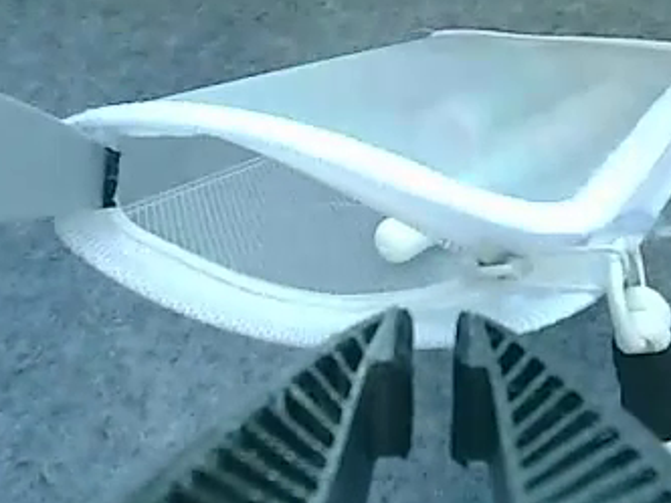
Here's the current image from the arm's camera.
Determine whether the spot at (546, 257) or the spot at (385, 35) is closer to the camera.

spot at (546, 257)

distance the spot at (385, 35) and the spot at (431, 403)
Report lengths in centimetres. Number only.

18.8

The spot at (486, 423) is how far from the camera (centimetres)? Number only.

11.8

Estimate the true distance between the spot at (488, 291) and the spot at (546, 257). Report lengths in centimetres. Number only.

1.3

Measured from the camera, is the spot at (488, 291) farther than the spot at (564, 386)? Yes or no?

yes

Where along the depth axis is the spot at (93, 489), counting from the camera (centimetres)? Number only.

34.4

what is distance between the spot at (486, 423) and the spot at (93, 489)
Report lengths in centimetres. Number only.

25.5

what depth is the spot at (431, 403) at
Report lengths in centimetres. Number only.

30.1

